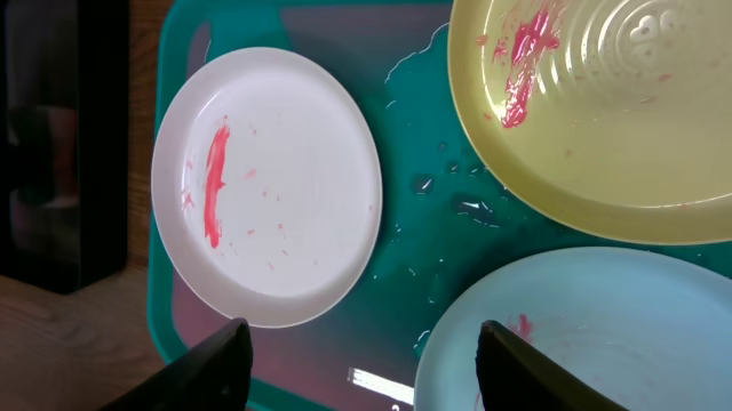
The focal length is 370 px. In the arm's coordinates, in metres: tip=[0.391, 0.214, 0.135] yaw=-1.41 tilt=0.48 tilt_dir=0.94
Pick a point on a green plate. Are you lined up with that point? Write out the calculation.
Green plate: at (606, 114)
Spot straight below the gripper: (442, 242)
Error right in the picture ≈ 0.079 m
Error up in the picture ≈ 0.071 m
Picture right, in the arm's axes = (cos(yaw), sin(yaw)) = (cos(-1.41), sin(-1.41)) = (0.160, -0.987)
Picture up, in the arm's axes = (-sin(yaw), cos(yaw)) = (0.987, 0.160)
Move = error right × picture right + error up × picture up = 0.079 × (0.160, -0.987) + 0.071 × (0.987, 0.160) = (0.083, -0.067) m
New position = tip + move = (0.391, 0.214) + (0.083, -0.067) = (0.474, 0.147) m
Distance to move = √(0.083² + (-0.067)²) = 0.107 m
Lined up (within 0.02 m)? 0.107 ≥ 0.02, so no
